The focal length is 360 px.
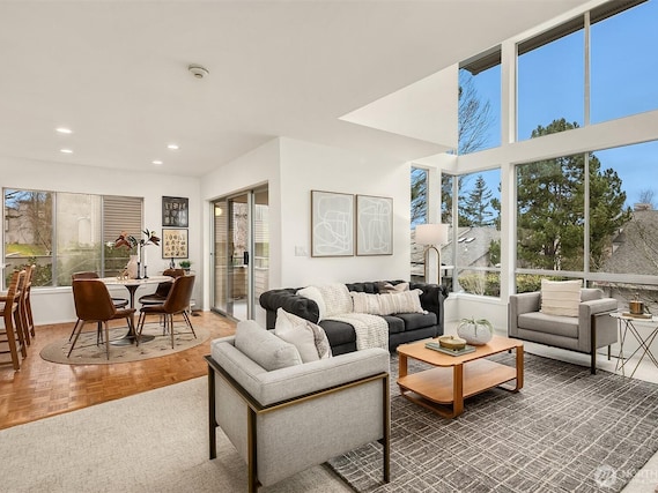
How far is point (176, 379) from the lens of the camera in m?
3.40

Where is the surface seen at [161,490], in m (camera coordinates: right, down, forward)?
(-0.87, 1.27, 1.87)

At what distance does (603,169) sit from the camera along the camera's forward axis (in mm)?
4405

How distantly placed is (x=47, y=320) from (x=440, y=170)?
6.60 metres

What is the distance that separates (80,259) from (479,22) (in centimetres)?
650

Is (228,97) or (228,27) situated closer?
(228,27)

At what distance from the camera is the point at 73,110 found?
3.41 m

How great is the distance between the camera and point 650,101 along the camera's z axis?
403 centimetres

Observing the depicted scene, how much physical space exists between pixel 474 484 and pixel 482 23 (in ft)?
8.33

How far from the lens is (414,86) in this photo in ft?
13.2

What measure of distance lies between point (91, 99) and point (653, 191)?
19.1 feet

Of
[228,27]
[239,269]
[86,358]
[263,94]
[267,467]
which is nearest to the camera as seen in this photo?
[267,467]

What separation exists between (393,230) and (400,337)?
1.78m

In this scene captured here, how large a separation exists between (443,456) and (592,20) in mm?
5537

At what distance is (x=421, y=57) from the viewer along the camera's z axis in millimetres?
2452

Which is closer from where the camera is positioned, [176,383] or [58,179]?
[176,383]

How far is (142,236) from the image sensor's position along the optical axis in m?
6.35

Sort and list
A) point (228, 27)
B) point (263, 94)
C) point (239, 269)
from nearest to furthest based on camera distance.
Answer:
1. point (228, 27)
2. point (263, 94)
3. point (239, 269)

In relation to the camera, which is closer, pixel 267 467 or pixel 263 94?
pixel 267 467

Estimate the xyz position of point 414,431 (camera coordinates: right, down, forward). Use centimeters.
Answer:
(58, 125, 243)

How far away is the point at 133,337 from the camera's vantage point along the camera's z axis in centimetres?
454

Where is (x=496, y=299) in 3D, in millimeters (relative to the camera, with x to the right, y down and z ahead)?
(2539, 804, 5440)

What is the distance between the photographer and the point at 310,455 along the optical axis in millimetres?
1680
